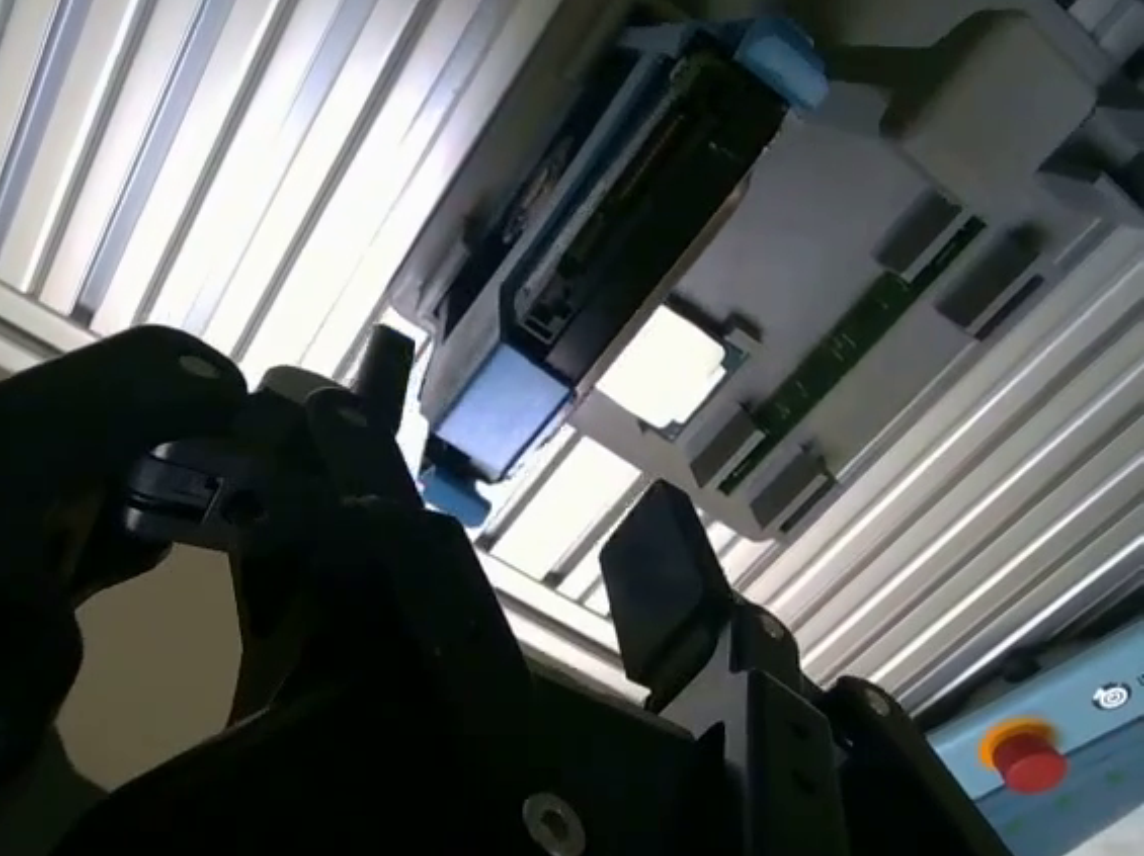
**Question:** 1 centimeter: is the red button wider than that?
**Answer:** yes

**Question:** Which has the larger depth value, the red button or the green strip?
**Answer:** the red button

**Question:** I need the actual distance from the red button at pixel column 1029, row 763 to the green strip at pixel column 889, row 298, not the on-screen one.
**Answer:** 25.1 centimeters

